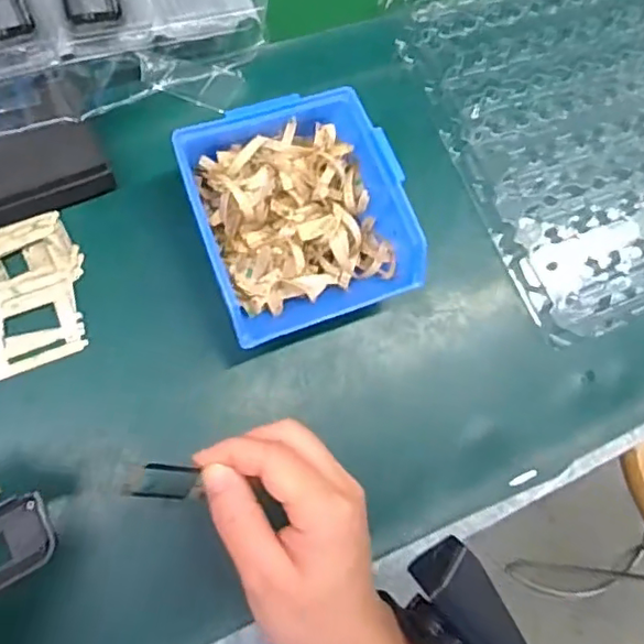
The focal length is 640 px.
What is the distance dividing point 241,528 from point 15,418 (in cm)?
15.9

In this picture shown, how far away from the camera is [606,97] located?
1.635 feet

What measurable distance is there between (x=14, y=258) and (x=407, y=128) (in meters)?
0.287

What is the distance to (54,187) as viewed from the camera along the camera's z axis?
0.386m

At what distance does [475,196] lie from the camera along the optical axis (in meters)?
0.458

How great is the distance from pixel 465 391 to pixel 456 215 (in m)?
0.126

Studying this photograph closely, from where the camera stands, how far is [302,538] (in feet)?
1.006

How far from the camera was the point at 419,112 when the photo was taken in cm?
46.4

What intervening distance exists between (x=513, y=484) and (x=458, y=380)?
68 millimetres

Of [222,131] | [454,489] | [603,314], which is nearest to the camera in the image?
[222,131]

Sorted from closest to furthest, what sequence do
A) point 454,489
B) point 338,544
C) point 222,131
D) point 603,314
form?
point 338,544 → point 222,131 → point 454,489 → point 603,314

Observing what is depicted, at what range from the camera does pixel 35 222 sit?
0.391m

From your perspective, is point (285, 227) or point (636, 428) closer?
point (285, 227)

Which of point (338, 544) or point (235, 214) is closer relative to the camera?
point (338, 544)

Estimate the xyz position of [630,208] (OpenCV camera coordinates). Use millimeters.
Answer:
(231, -89, 479)

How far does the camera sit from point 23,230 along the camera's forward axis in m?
0.389

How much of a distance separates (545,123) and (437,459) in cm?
26.8

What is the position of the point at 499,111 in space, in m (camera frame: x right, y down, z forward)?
(0.137, -0.166, 0.477)

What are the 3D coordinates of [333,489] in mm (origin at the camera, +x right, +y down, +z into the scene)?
(4, 73, 310)

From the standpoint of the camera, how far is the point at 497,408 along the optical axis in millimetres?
430

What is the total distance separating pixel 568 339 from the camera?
0.448 meters

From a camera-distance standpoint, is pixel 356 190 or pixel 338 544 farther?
pixel 356 190

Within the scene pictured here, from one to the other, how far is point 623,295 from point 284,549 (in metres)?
0.300
